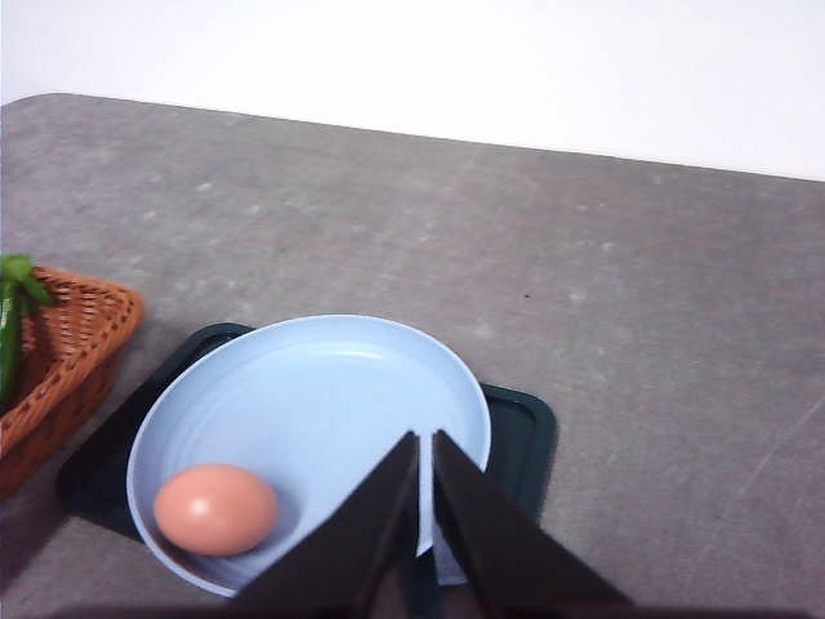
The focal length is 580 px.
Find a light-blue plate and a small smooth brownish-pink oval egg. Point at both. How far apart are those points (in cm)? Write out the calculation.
Light-blue plate: pixel (302, 402), depth ≈ 37.9 cm
Small smooth brownish-pink oval egg: pixel (215, 510), depth ≈ 28.1 cm
Difference in the image plane ≈ 4.1 cm
Depth difference = 37.9 − 28.1 = 9.8 cm
Straight-line distance = √(difference in the image plane² + depth difference²) = √(4.1² + 9.8²) = 10.6 cm
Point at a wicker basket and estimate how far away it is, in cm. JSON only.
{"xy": [49, 386], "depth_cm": 32.0}
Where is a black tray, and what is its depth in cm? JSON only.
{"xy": [93, 476], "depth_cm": 34.2}
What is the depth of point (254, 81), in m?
0.785
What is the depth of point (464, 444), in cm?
33.7
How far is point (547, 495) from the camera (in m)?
0.336
